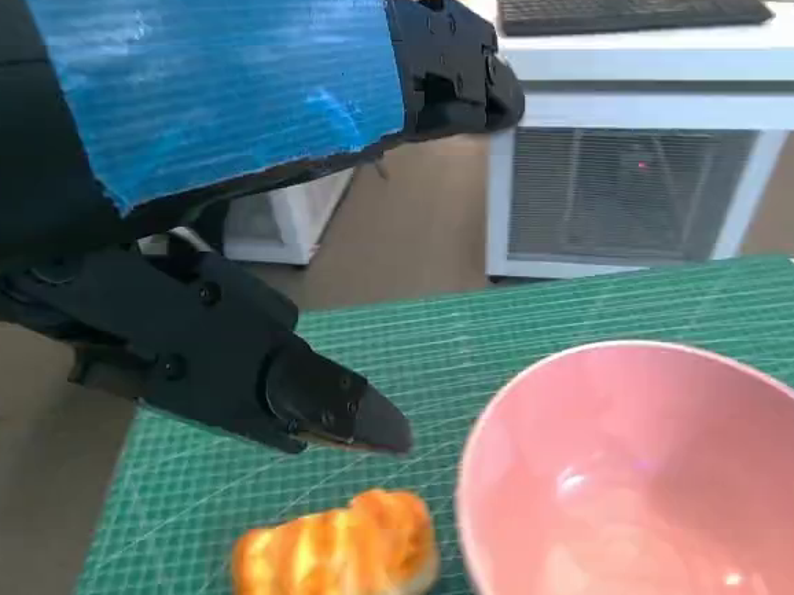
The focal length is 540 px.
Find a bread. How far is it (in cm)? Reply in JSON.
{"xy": [334, 557], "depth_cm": 29.0}
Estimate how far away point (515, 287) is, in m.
0.514
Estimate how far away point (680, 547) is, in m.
0.314
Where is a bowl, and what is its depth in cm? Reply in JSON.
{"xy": [666, 485], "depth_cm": 33.0}
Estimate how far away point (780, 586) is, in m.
0.277
